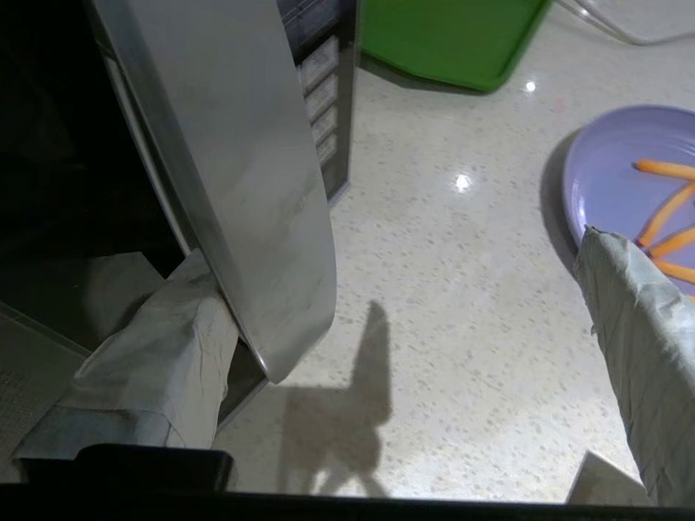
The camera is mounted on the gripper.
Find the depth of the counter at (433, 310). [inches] I'd say 11.9 in.
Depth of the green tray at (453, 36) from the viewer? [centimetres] It's roughly 41.8 cm from the lens.
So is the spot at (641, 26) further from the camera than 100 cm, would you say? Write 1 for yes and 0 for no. 0
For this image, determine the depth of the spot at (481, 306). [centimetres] 30.4 cm.
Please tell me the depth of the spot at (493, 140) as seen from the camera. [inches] I'd say 14.5 in.
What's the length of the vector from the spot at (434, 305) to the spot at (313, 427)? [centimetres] Somewhere around 10.7 cm.
